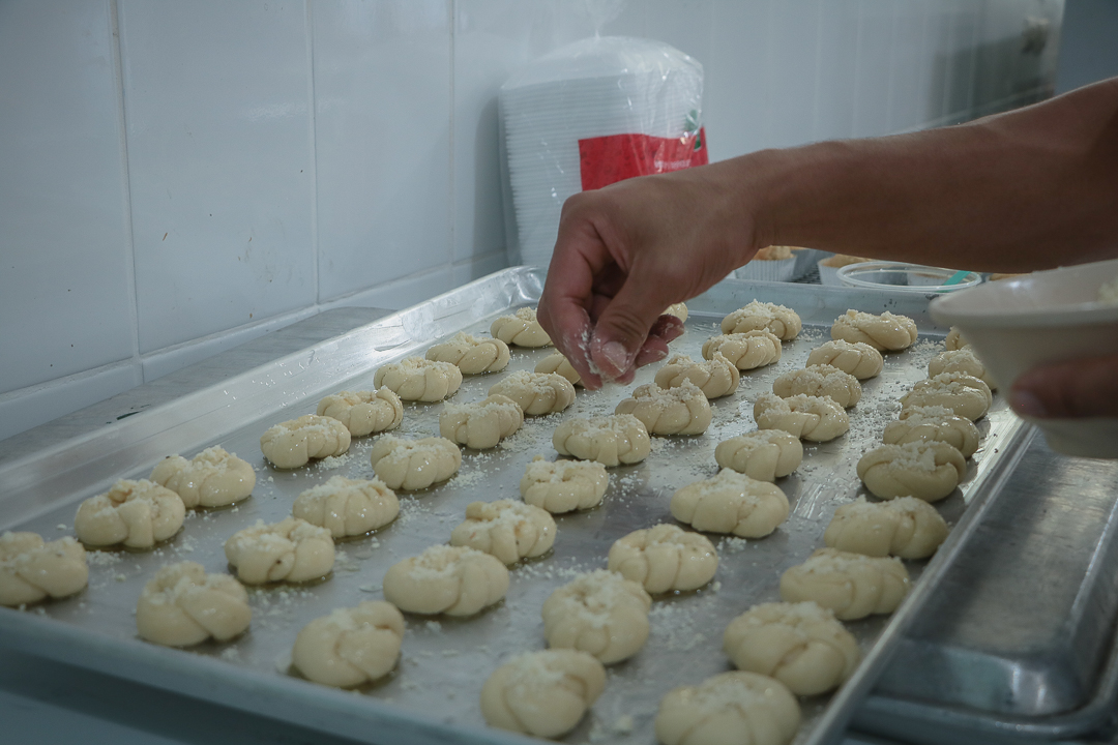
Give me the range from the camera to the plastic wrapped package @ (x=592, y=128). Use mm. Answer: 1202 mm.
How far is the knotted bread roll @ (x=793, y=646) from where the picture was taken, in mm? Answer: 714 mm.
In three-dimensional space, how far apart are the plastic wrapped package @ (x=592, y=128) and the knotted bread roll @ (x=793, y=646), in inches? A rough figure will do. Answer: 23 in.
